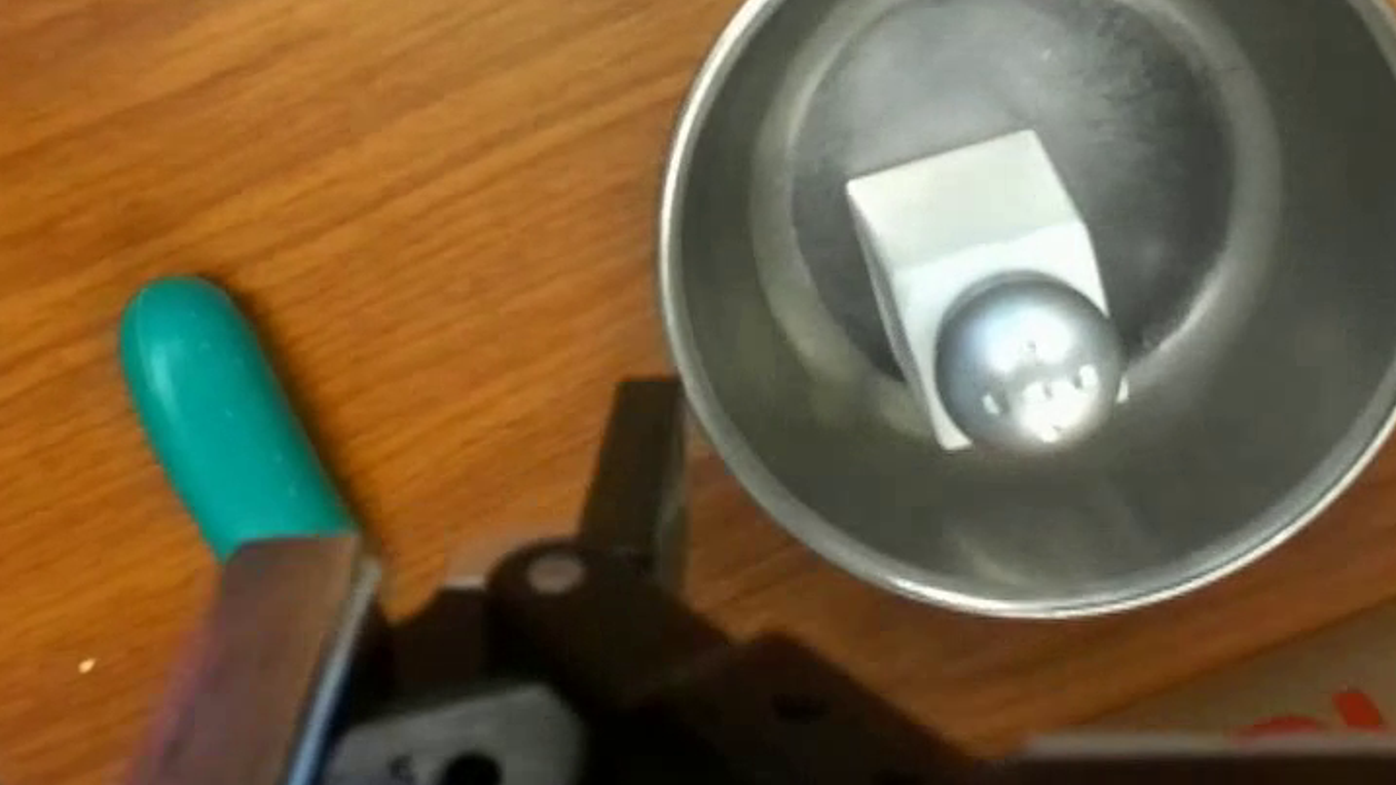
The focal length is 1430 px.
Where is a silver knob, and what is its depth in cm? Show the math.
Location: (1028, 343)
Edge pixels: (935, 364), (1124, 364)
Apparent size = 1124 - 935 = 189 px
True size: about 2.9 cm
Distance = focal length * true size / apparent size = 1430 * 2.9 / 189 = 21.9 cm
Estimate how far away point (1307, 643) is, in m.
0.293
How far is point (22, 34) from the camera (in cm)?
25.8
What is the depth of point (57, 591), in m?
0.288
